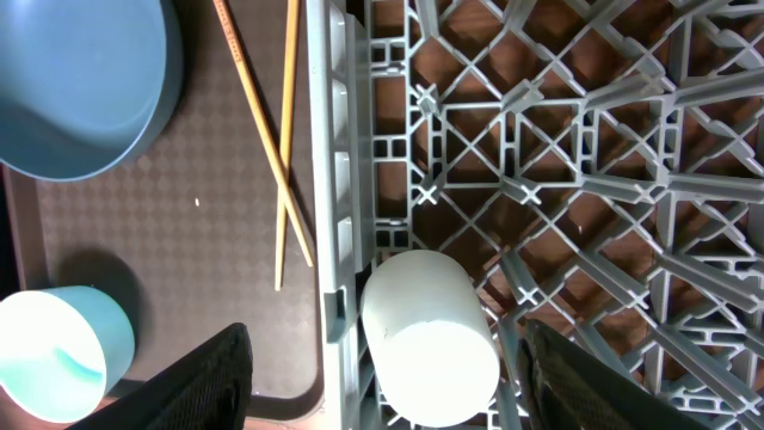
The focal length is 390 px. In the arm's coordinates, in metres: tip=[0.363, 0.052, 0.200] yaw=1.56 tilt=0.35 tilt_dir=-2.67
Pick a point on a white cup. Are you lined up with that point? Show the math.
White cup: at (425, 326)
Spot straight below the gripper: (425, 229)
Gap right in the picture ≈ 0.007 m
Gap up in the picture ≈ -0.028 m
Picture right, in the arm's axes = (cos(yaw), sin(yaw)) = (cos(1.56), sin(1.56)) = (0.011, 1.000)
Picture up, in the arm's axes = (-sin(yaw), cos(yaw)) = (-1.000, 0.011)
Move = gap right × picture right + gap up × picture up = 0.007 × (0.011, 1.000) + (-0.028) × (-1.000, 0.011) = (0.028, 0.007) m
New position = tip + move = (0.363, 0.052) + (0.028, 0.007) = (0.391, 0.059) m
Length of the move = √(0.028² + 0.007²) = 0.029 m
Lined up (within 0.02 m)? 0.029 ≥ 0.02, so no
